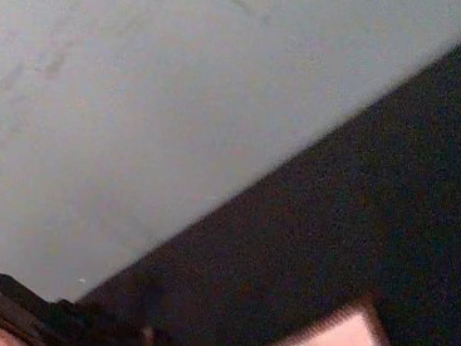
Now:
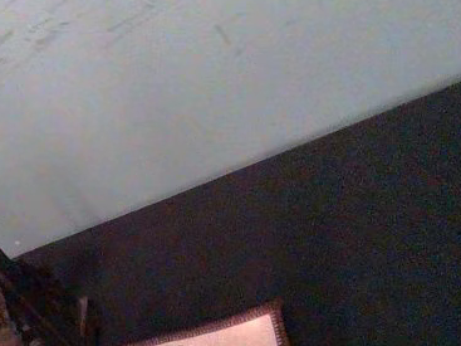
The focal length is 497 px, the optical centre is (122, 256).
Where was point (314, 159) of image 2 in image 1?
[386, 118]
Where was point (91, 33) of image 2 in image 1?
[99, 45]
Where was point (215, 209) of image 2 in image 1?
[279, 202]
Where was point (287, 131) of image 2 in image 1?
[346, 95]
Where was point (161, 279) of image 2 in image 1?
[230, 293]
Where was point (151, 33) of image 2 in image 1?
[162, 27]
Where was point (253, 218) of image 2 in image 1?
[323, 202]
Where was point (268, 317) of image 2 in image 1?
[359, 317]
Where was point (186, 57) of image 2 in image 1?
[207, 42]
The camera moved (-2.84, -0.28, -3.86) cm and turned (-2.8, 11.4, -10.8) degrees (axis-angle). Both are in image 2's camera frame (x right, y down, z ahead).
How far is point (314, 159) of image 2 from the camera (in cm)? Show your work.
Match in image 1: (386, 118)
Lens distortion: small
Without the rotation = (386, 118) rotated by (2.8, -11.4, 10.8) degrees = (294, 144)
Shift in x = 294 - 314 = -20 px
Pixels from centre = 294 - 122 = 172 px
Depth = (focal length × move right - pixels from centre × move ahead) / shift = (497 × (-2.84) - 172 × (-3.86)) / (-20) = (-1411.48 - (-663.92)) / (-20) = -747.56 / (-20) = 37.4 cm
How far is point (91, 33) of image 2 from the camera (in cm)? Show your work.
Match in image 1: (99, 45)
Lens distortion: small
Without the rotation = (99, 45) rotated by (2.8, -11.4, 10.8) degrees = (41, 1)
Shift in x = 41 - 91 = -50 px
Pixels from centre = 41 - 122 = -81 px
Depth = (focal length × move right - pixels from centre × move ahead) / shift = (497 × (-2.84) - (-81) × (-3.86)) / (-50) = (-1411.48 - 312.66) / (-50) = -1724.14 / (-50) = 34.5 cm
